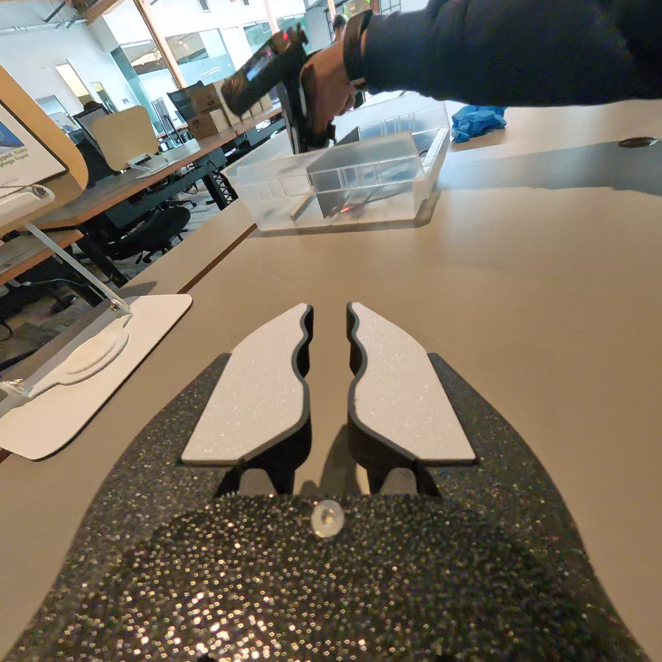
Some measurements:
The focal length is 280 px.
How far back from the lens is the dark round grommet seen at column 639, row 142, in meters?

Approx. 0.345 m

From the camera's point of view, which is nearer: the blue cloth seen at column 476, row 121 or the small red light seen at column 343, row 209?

The small red light

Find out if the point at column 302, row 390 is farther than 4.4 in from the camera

No

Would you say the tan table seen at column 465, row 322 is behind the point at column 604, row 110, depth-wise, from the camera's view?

No

